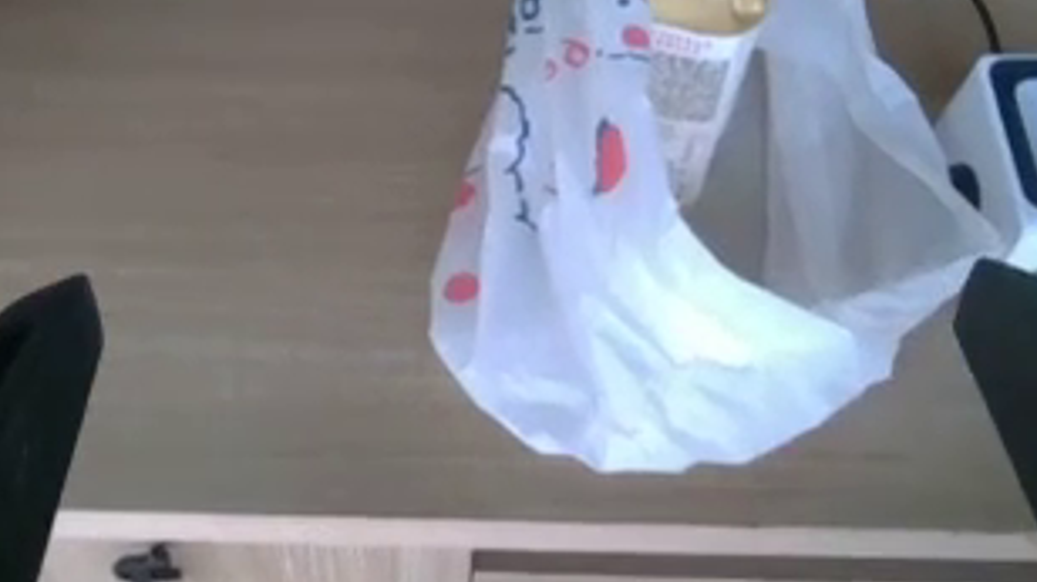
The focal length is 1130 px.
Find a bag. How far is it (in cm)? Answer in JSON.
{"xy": [658, 331], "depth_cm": 42.0}
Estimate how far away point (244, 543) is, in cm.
53.6
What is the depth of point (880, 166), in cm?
54.3
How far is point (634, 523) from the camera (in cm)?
47.7
